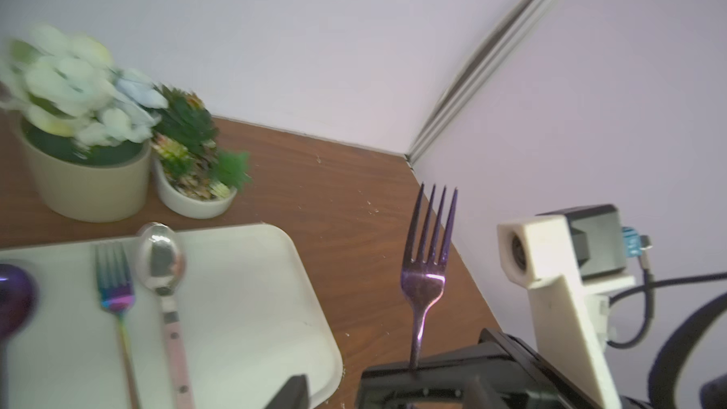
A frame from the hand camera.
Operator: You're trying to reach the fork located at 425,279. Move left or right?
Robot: right
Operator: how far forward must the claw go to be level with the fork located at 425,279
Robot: about 5.8 cm
